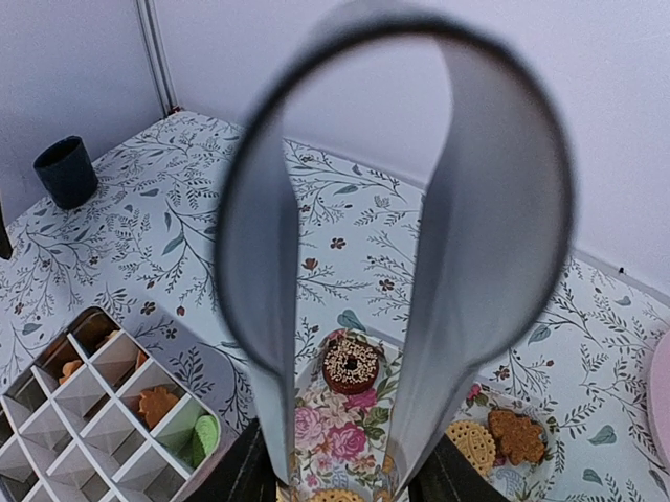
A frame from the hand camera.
The straight-line distance between the surface at (532, 347) and the surface at (270, 455) is 290 mm.
The distance of the surface at (162, 336) from the surface at (522, 439) is about 324 mm.
The direct distance between the surface at (350, 355) and the surface at (179, 349) works out to 156 mm.
Looking through the camera, the surface at (522, 439) is about 216 mm away.
The camera sees the surface at (350, 355) at a depth of 272 mm.
The camera is separated from the surface at (179, 349) by 296 mm.
The distance from the camera to the surface at (178, 70) is 619 mm.
